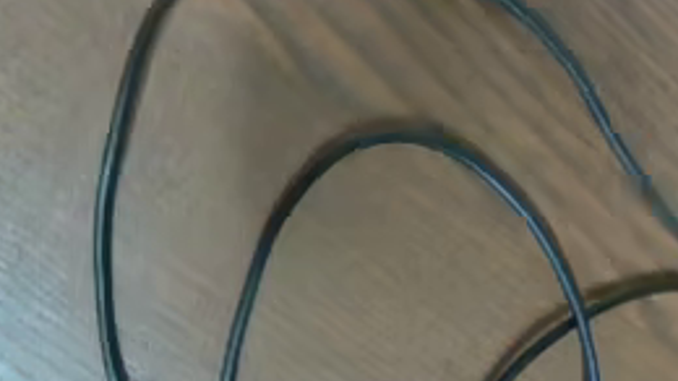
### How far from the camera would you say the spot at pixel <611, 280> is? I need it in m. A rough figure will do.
About 0.33 m

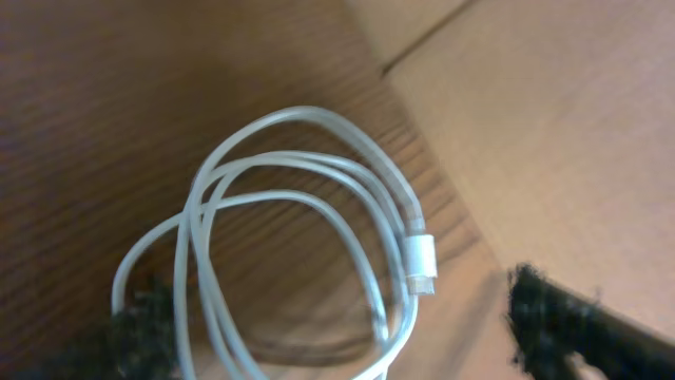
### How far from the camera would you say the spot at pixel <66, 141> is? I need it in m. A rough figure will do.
About 0.10 m

